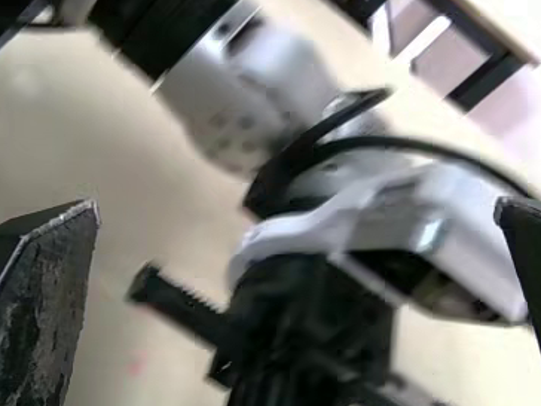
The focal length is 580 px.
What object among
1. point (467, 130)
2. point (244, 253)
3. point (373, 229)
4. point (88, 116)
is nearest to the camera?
point (373, 229)

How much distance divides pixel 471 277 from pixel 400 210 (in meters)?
0.025

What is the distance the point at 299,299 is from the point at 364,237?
2.8cm

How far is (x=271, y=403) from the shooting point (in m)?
0.168

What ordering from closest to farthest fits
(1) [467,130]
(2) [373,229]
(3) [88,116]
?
1. (2) [373,229]
2. (3) [88,116]
3. (1) [467,130]

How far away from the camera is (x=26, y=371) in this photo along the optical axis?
0.233ft

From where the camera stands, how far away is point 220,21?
23.2 centimetres

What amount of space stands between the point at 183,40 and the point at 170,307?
0.108 m

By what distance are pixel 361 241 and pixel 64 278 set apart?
10.5cm

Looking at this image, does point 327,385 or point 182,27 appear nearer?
point 327,385

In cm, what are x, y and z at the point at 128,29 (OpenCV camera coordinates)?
(-5.7, -7.0, 23.1)

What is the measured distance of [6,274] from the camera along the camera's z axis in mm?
65

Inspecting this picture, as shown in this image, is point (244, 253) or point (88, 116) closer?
point (244, 253)

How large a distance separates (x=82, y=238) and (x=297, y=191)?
0.473 feet

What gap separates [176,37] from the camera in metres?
0.230

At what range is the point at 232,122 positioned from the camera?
23.9 cm

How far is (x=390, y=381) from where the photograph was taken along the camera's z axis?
0.619 feet

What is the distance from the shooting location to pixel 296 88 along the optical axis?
0.775 ft

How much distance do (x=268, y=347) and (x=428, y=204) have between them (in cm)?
6.6

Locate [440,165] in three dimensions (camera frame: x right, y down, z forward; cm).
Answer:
(4.6, -1.0, 16.1)

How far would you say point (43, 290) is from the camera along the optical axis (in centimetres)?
7.5

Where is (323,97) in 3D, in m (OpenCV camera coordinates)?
(0.022, -0.044, 0.243)

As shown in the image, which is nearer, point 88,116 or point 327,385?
point 327,385
